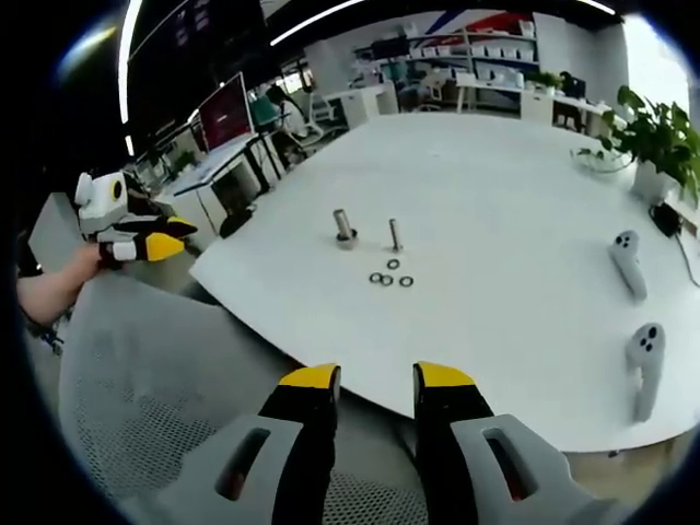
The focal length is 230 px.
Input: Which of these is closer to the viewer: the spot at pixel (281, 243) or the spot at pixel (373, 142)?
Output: Of the spot at pixel (281, 243) and the spot at pixel (373, 142), nearest the camera position is the spot at pixel (281, 243).
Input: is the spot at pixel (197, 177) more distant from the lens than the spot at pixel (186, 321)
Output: Yes
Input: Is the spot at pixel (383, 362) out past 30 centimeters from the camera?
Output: No
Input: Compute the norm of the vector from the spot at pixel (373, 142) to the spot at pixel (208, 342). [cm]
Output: The actual distance between the spot at pixel (373, 142) and the spot at pixel (208, 342) is close to 77.2 centimeters.
